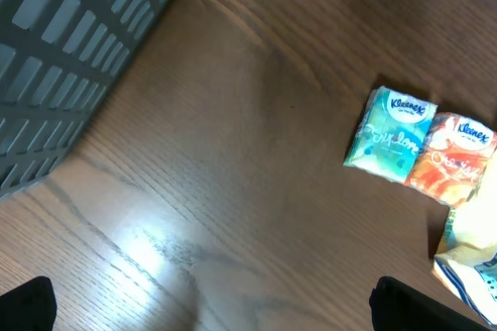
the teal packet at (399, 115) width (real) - 5 centimeters.
